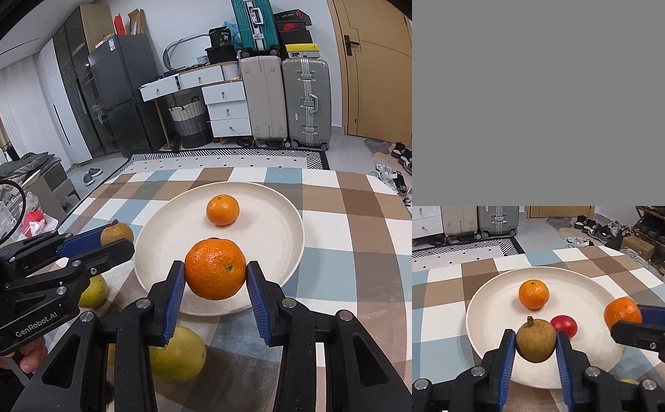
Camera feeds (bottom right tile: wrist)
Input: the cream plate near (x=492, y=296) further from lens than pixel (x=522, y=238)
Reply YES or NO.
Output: NO
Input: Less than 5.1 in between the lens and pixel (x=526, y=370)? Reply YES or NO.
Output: NO
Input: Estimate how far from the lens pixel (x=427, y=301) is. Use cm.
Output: 25.6
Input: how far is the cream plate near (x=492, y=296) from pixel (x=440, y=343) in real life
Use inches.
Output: 3.8
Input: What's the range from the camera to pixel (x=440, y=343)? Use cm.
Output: 20.7
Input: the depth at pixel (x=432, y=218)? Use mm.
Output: 1211
